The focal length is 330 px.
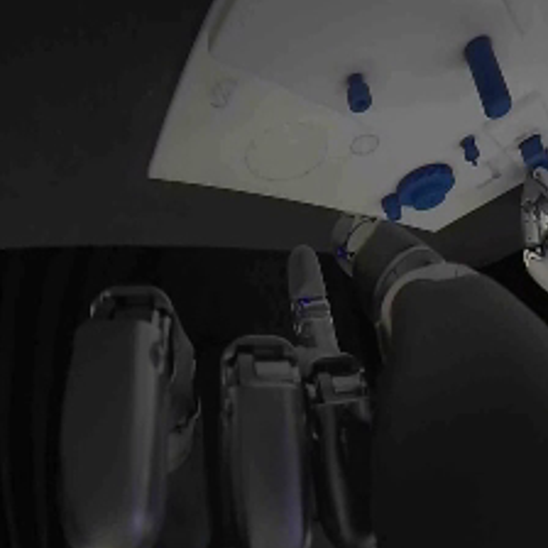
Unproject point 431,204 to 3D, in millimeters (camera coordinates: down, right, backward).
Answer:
(-63, 163, -320)

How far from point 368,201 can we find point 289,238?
10.2cm

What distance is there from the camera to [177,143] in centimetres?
21.2

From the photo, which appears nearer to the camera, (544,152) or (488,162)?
(544,152)

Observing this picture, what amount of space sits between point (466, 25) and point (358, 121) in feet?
0.303

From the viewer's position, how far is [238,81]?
0.177 metres

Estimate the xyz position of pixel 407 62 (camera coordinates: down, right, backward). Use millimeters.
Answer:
(-95, 66, -158)

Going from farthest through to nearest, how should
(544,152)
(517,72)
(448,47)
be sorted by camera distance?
(544,152) > (517,72) > (448,47)

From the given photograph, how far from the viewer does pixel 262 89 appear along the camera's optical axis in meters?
0.184

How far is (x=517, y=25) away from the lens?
133 millimetres

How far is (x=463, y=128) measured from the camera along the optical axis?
228mm

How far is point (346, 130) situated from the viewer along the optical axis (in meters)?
0.227

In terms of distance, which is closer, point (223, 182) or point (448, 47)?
point (448, 47)

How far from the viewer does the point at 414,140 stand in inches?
9.60

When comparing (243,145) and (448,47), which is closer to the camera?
(448,47)

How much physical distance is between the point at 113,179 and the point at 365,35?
185 mm

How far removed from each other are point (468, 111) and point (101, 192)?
27.5cm

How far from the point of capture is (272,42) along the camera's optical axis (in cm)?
14.2

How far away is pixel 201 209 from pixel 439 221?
0.313 meters

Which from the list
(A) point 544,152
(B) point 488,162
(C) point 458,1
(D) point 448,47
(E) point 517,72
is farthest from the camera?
(B) point 488,162

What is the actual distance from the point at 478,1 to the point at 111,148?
0.220 m

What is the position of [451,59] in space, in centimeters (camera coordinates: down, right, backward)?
(-10.1, 9.2, -15.5)

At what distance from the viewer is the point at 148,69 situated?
6.54 inches
